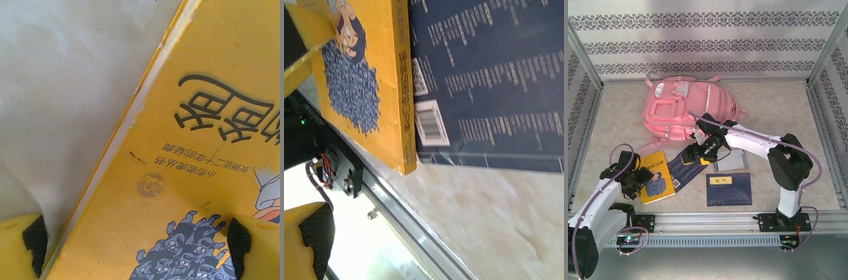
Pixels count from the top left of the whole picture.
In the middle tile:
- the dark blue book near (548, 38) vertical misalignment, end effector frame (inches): 1.7 up
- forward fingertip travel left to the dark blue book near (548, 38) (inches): 2.5
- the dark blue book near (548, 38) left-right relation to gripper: right
